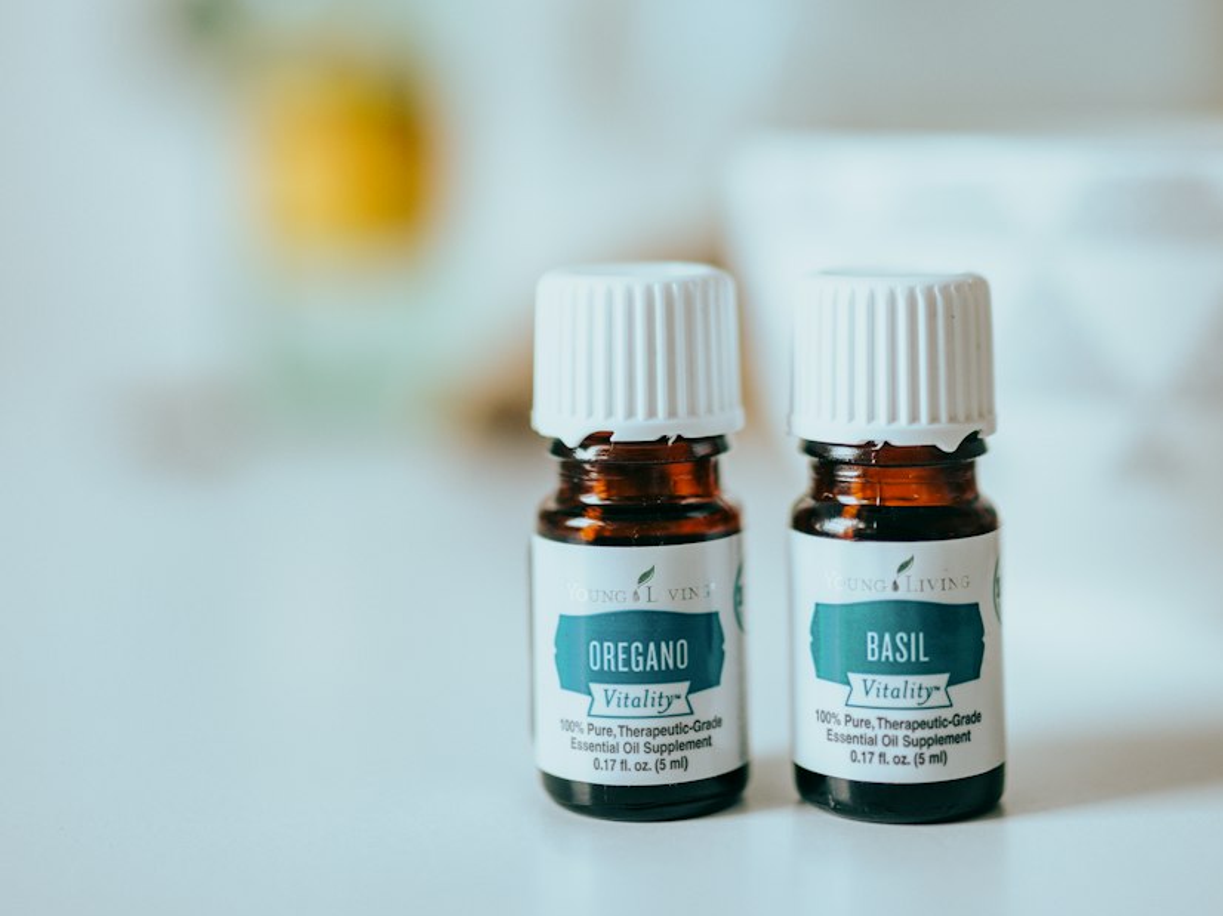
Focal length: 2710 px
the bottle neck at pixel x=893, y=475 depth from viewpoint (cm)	29
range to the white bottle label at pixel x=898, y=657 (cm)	28
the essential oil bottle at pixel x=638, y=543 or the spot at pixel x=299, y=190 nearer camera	essential oil bottle at pixel x=638, y=543
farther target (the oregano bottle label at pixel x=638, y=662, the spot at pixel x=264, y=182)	spot at pixel x=264, y=182
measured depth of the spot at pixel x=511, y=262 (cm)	54
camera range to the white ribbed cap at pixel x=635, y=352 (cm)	29
